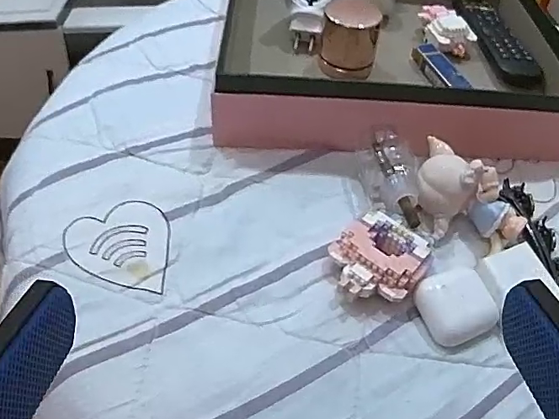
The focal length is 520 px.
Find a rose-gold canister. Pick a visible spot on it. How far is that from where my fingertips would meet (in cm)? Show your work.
Where the fingertips would meet: pixel (283, 270), depth: about 13.1 cm
Rose-gold canister: pixel (354, 20), depth: about 38.4 cm
Forward = object depth - fingertip depth = 38.4 - 13.1 = 25.3 cm
Right of the fingertips: about 5.4 cm
Down from the fingertips: about -12.1 cm
Distance = sqrt(forward^2 + right^2 + down^2) = sqrt(25.3^2 + 5.4^2 + (-12.1)^2) = 28.6 cm
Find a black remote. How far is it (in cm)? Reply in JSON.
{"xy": [508, 58], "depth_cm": 42.5}
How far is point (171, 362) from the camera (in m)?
0.240
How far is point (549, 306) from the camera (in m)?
0.092
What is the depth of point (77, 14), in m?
1.052
